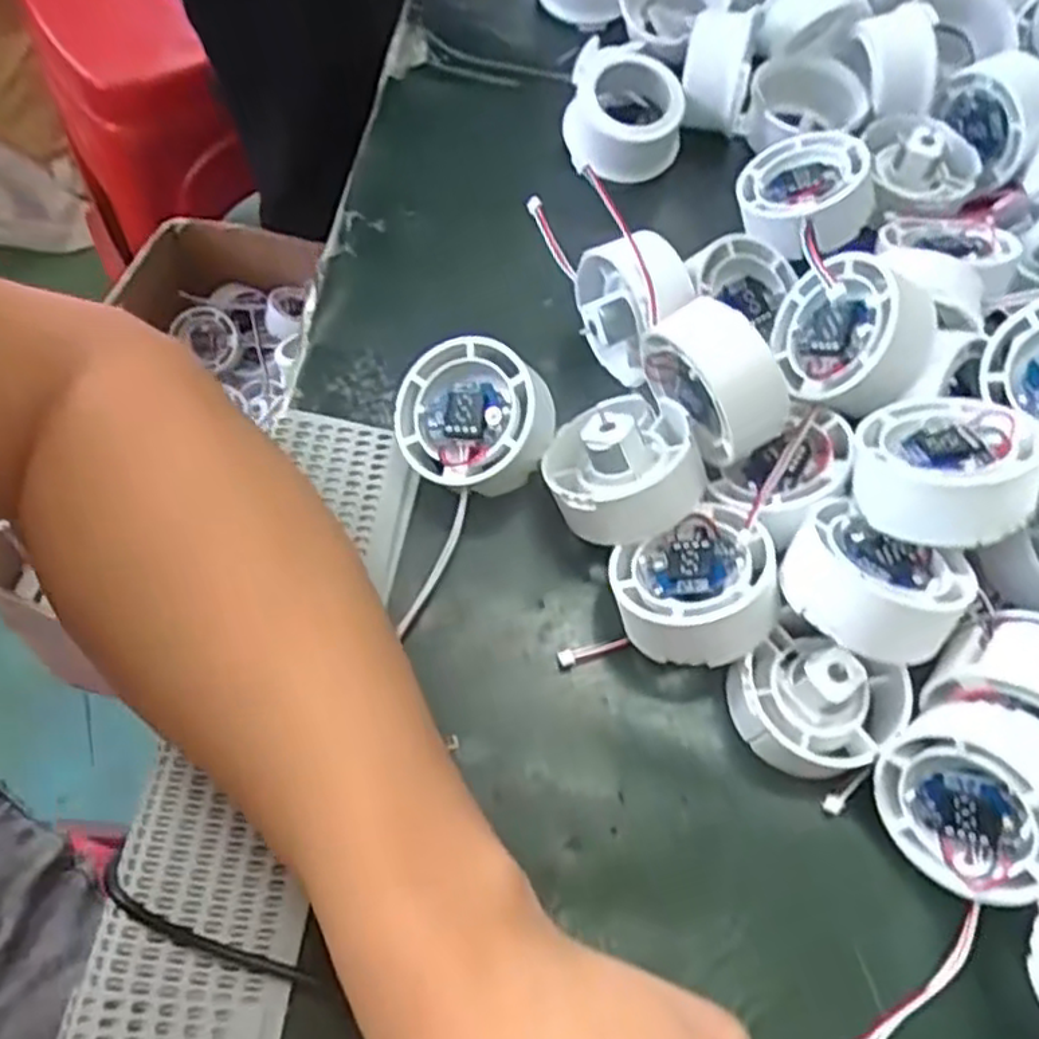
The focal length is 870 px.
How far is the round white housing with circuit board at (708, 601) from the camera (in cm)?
28.9
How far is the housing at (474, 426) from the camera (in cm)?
31.5
